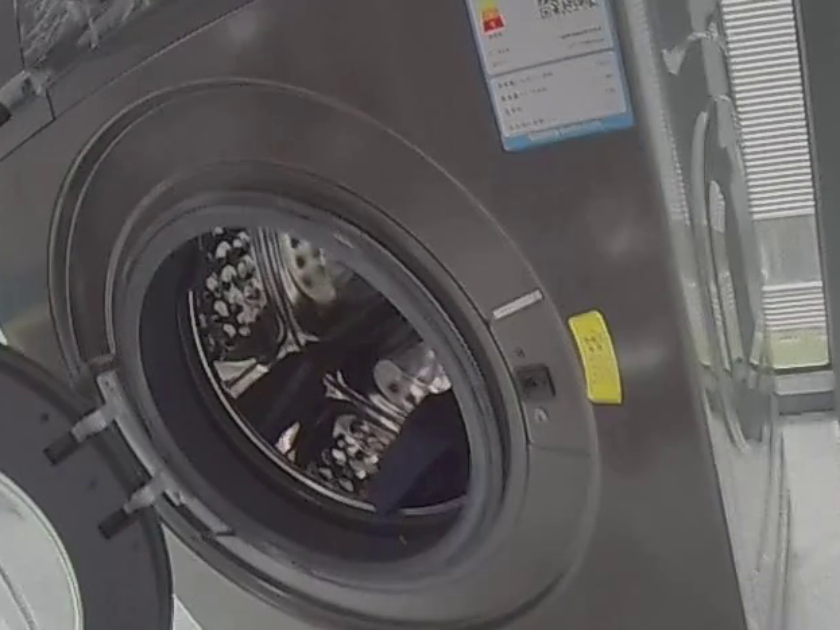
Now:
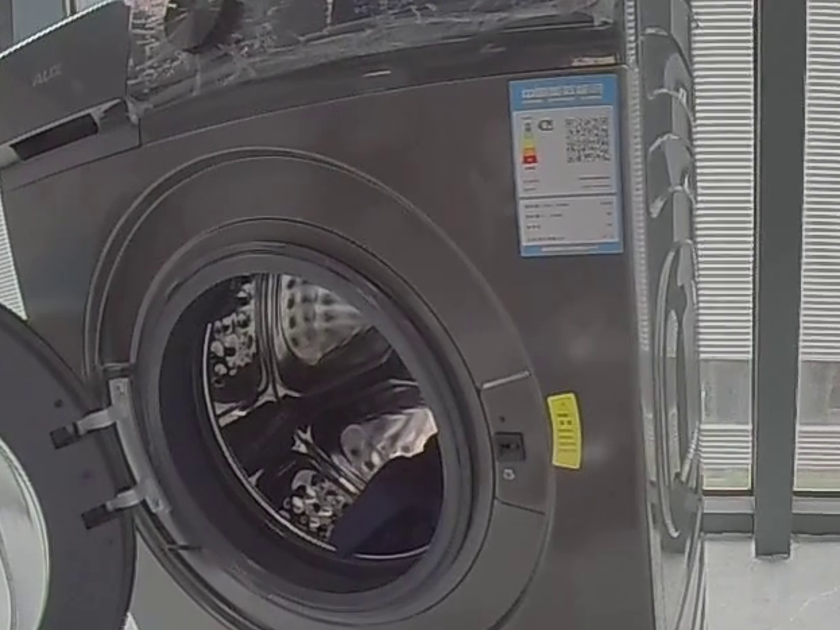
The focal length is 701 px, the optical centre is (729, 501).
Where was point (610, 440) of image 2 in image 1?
[658, 342]
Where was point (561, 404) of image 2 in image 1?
[585, 326]
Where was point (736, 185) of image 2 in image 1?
[771, 27]
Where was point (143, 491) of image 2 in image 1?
[160, 484]
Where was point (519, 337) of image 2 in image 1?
[523, 253]
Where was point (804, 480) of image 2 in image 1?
out of view
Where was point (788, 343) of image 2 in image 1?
out of view
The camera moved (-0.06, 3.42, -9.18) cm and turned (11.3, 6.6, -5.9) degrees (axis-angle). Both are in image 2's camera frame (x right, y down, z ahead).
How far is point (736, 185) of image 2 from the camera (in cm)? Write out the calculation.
In image 1: (771, 27)
Lens distortion: too large to triangulate
Depth ~ 105.8 cm
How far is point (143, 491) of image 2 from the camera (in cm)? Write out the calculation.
In image 1: (160, 484)
Lens distortion: too large to triangulate
Depth ~ 53.2 cm
